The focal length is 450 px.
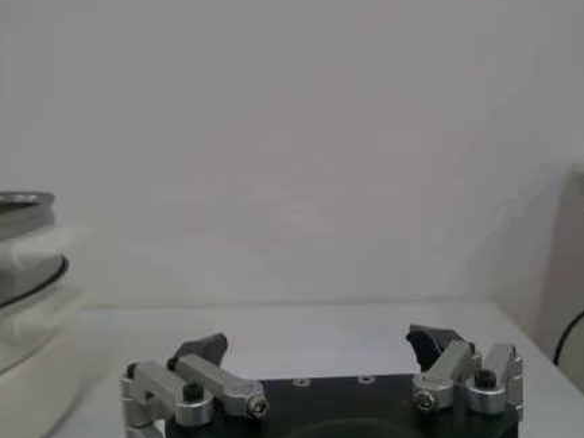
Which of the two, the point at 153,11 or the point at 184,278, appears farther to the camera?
the point at 184,278

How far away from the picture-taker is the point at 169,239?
0.714 m

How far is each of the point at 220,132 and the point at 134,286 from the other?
293 mm

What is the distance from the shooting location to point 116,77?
658 mm

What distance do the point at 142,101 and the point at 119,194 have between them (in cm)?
14.8

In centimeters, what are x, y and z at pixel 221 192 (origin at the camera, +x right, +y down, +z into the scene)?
(-10.8, -4.1, 69.1)

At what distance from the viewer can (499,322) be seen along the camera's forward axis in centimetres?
63.2

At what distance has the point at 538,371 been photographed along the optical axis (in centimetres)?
50.1

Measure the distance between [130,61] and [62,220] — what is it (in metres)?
0.273

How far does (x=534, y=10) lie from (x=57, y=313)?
69.4 centimetres

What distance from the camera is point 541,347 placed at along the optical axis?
732 mm

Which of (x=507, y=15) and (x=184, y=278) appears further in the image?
(x=184, y=278)

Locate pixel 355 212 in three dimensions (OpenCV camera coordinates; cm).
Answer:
(9.8, -1.0, 69.1)

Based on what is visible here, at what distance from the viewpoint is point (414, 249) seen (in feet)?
2.301

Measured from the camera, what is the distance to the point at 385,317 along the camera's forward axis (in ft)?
2.182

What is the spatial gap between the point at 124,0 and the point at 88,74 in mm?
117

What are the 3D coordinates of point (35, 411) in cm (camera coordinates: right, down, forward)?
(-23.8, 17.9, 40.3)

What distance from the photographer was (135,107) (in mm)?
667

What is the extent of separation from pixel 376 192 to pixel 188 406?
1.887 ft

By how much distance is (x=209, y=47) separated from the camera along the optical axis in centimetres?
64.3
